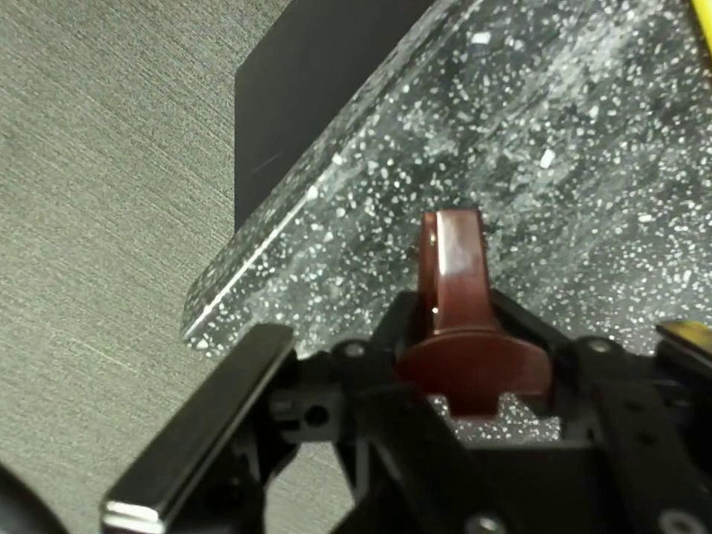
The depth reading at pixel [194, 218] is 41.9 inches.
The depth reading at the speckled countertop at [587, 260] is 8.2 inches.
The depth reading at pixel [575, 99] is 7.0 inches.
